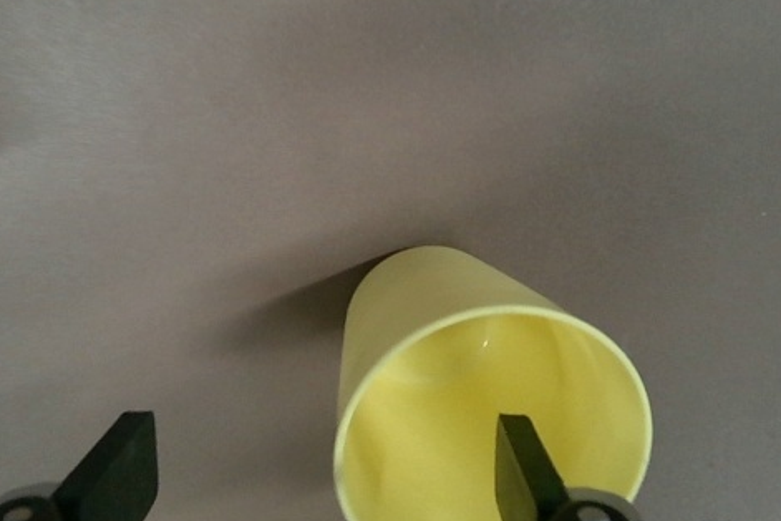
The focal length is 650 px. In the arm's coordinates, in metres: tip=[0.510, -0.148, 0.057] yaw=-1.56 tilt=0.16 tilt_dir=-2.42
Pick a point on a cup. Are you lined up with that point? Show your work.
Cup: at (468, 475)
Where the gripper would land: (316, 355)
Error right in the image ≈ 0.042 m
Error up in the image ≈ -0.019 m
Image right, in the arm's axes = (cos(yaw), sin(yaw)) = (cos(-1.56), sin(-1.56)) = (0.011, -1.000)
Image up, in the arm's axes = (-sin(yaw), cos(yaw)) = (1.000, 0.011)
Move = error right * image right + error up * image up = 0.042 * (0.011, -1.000) + (-0.019) * (1.000, 0.011) = (-0.019, -0.042) m
Target = tip + move = (0.510, -0.148) + (-0.019, -0.042) = (0.491, -0.190) m
Distance to move = sqrt((-0.019)^2 + (-0.042)^2) = 0.046 m
Lined up (within 0.02 m)? 0.046 >= 0.02, so no
